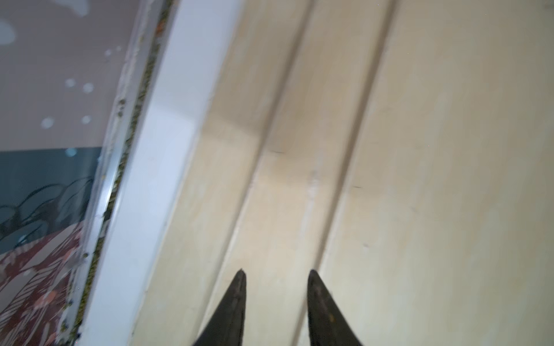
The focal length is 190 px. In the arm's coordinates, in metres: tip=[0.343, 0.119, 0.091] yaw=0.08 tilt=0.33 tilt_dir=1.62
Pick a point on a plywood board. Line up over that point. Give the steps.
Plywood board: pixel (437, 265)
Where the gripper would land: (274, 219)
Offset right in the picture ≈ 0.141 m
Offset up in the picture ≈ -0.037 m
Picture right, in the arm's axes = (cos(yaw), sin(yaw)) = (cos(0.08), sin(0.08)) = (0.997, 0.080)
Picture up, in the arm's axes = (-sin(yaw), cos(yaw)) = (-0.080, 0.997)
Move = offset right × picture right + offset up × picture up = 0.141 × (0.997, 0.080) + (-0.037) × (-0.080, 0.997) = (0.144, -0.026) m
Goal = tip + move = (0.343, 0.119) + (0.144, -0.026) = (0.487, 0.093) m
Distance to move = √(0.144² + (-0.026)²) = 0.146 m
Lined up before the move (within 0.02 m)? 0.146 ≥ 0.02, so no
